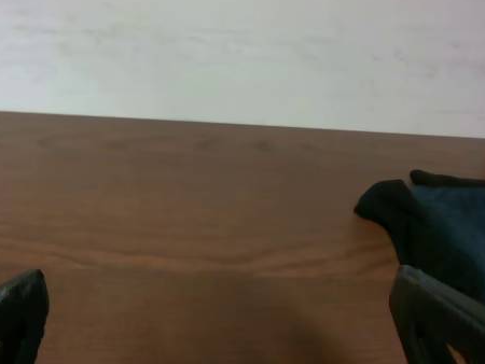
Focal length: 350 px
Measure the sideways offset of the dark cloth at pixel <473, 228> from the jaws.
It comes to 24.5 cm right.
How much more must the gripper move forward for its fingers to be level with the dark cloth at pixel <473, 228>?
Looks like 20.8 cm.
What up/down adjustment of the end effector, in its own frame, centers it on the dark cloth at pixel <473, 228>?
Move the gripper 11.9 cm down.
